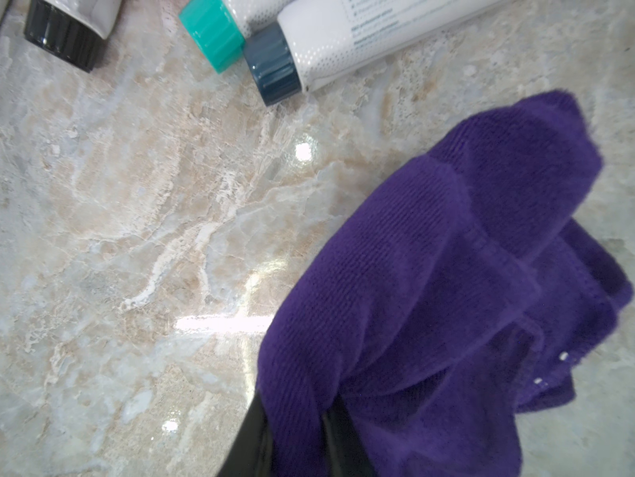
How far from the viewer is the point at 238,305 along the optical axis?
0.17 meters

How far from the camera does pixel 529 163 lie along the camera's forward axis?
0.11 m

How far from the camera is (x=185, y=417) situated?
19.1 centimetres

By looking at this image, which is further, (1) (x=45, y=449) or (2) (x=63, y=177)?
(1) (x=45, y=449)

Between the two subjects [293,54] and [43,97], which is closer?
[293,54]

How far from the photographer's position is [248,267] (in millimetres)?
165

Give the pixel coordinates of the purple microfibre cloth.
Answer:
(451, 289)

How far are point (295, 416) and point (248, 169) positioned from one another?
12.1cm

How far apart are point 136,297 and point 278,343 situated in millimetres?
149

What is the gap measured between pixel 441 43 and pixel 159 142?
16.0 cm

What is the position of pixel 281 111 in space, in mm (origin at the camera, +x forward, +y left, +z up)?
(146, 20, 65)

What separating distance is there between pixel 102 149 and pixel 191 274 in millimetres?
89

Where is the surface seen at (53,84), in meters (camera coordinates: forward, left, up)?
(0.152, 0.158, 0.086)

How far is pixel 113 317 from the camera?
7.03 inches

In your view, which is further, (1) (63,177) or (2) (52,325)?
(2) (52,325)

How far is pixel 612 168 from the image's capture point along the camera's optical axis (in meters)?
0.14

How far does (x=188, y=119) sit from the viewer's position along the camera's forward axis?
150 mm

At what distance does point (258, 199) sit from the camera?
156 mm
